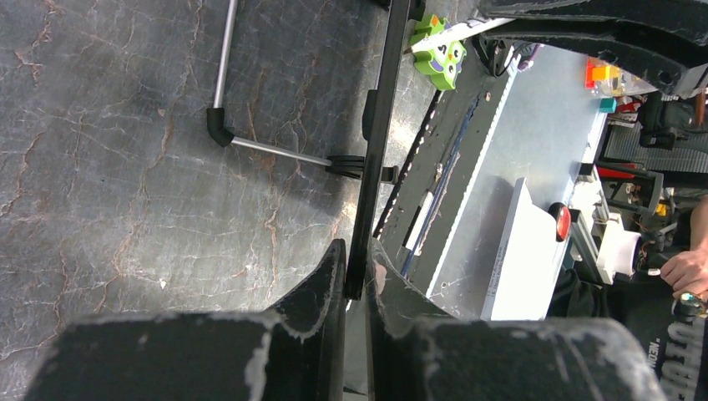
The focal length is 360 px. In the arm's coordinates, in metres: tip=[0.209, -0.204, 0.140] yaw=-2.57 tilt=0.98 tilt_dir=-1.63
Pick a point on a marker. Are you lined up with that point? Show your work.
Marker: pixel (472, 27)
Going straight down, the gripper lands at: (226, 207)
Offset right in the picture ≈ 0.124 m
Offset up in the picture ≈ 0.117 m
Picture right, in the arm's axes = (cos(yaw), sin(yaw)) = (cos(-2.57), sin(-2.57)) = (-0.841, -0.541)
Picture up, in the arm's axes = (-sin(yaw), cos(yaw)) = (0.541, -0.841)
Move = offset right · picture right + offset up · picture up = 0.124 · (-0.841, -0.541) + 0.117 · (0.541, -0.841) = (-0.041, -0.165) m
Target = tip + move = (0.209, -0.204) + (-0.041, -0.165) = (0.168, -0.369) m
Distance to move = √((-0.041)² + (-0.165)²) = 0.170 m
Lined up (within 0.02 m)? 0.170 ≥ 0.02, so no
